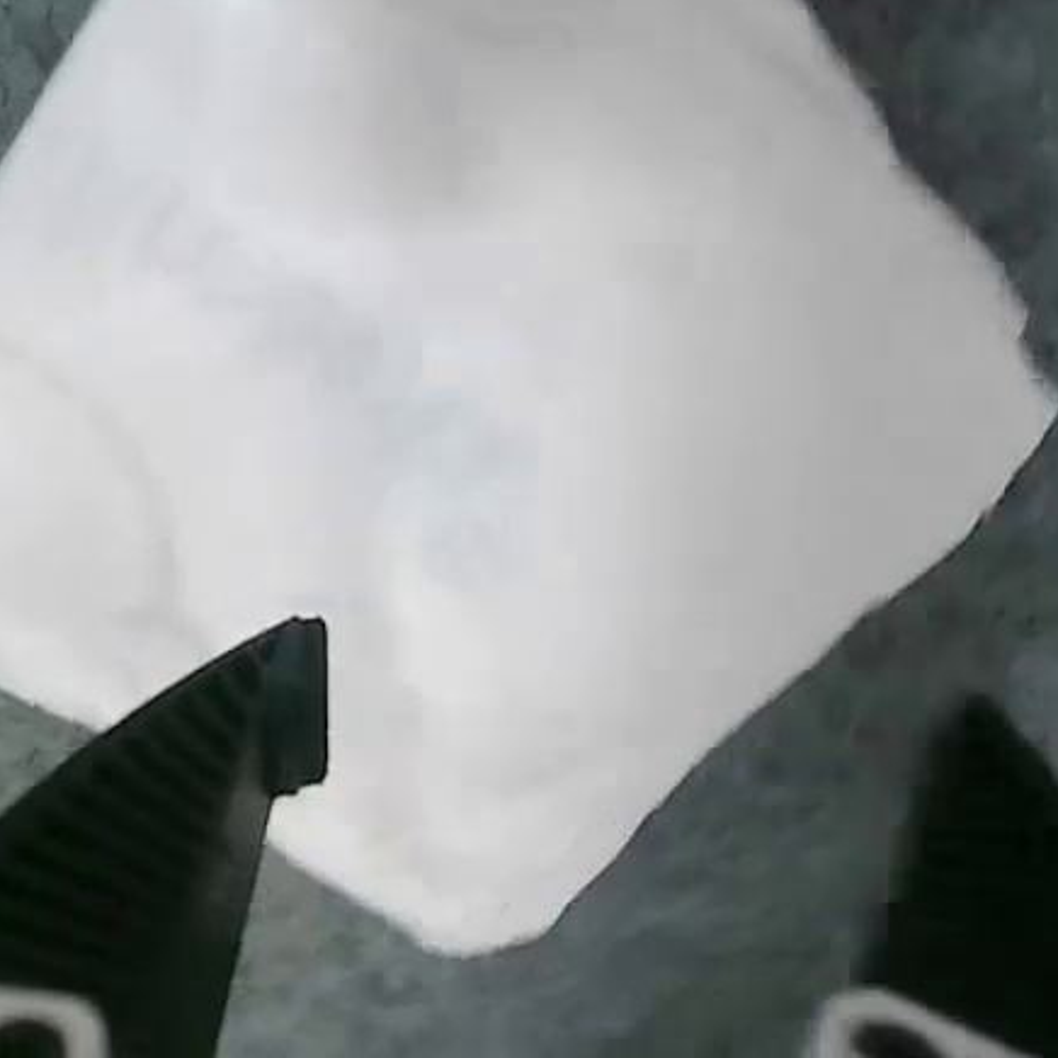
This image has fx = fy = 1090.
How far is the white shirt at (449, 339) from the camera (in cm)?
19.2
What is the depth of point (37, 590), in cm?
21.3
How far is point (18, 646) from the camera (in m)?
0.22
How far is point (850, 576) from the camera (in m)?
0.20
